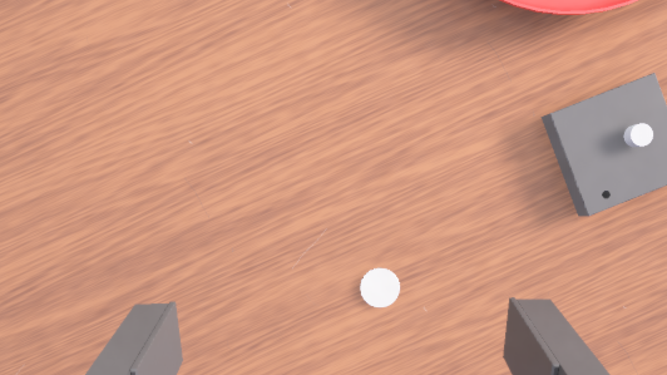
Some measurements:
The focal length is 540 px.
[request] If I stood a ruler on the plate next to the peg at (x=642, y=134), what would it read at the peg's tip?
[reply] 0.7 cm
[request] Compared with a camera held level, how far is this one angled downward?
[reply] 88°
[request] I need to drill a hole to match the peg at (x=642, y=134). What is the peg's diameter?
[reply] 1.3 cm
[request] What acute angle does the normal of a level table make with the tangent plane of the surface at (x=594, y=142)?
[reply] 90°
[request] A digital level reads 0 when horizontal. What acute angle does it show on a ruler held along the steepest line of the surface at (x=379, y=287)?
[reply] 0°
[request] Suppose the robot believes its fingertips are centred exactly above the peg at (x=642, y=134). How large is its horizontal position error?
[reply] 19.1 cm
